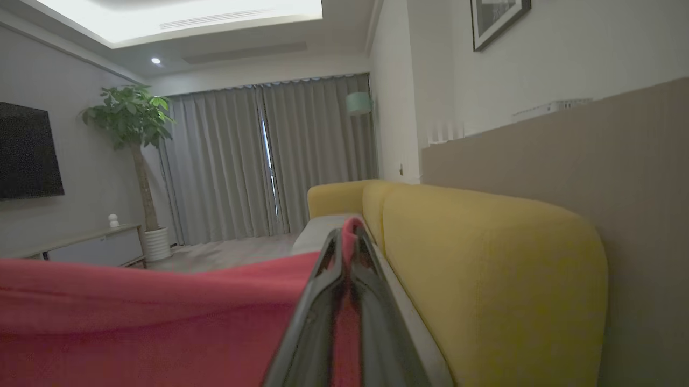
range the surface at (x=254, y=85) to the yellow sofa located at (x=484, y=258) (m) = 3.69
the yellow sofa located at (x=484, y=258) camera range (m) = 0.53
camera distance difference the surface at (x=254, y=85) vs the surface at (x=132, y=241) (m) = 0.88
farthest of the surface at (x=539, y=88) and the surface at (x=80, y=100) = surface at (x=80, y=100)
d(the surface at (x=106, y=126), the surface at (x=48, y=165)) (m) = 0.81
estimated 3D distance, the surface at (x=539, y=88) to the surface at (x=80, y=100) (m) = 3.70
